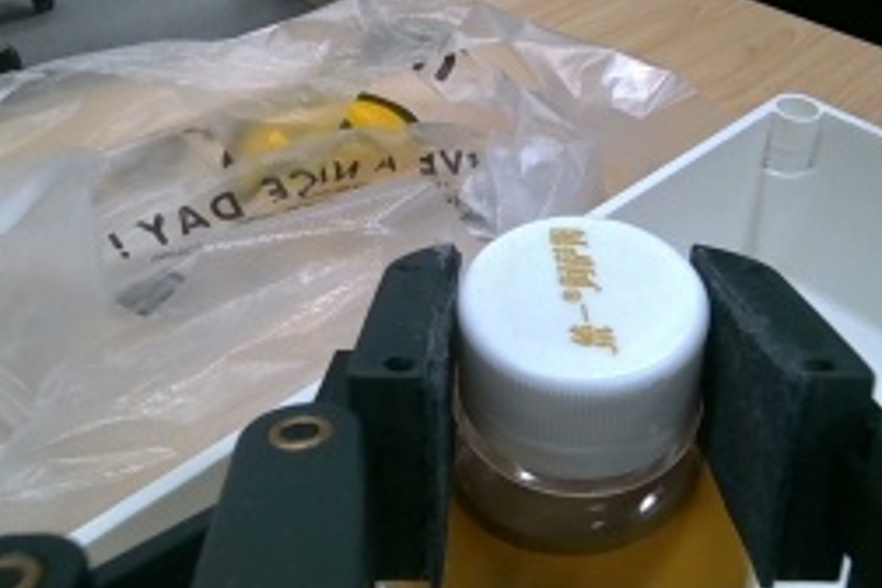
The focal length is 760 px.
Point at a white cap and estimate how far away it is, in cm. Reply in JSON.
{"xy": [582, 309], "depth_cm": 8.2}
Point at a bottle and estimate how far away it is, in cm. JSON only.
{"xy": [600, 582], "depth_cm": 8.1}
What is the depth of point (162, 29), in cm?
180.3
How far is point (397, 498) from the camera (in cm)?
7.3
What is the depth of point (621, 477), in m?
0.080
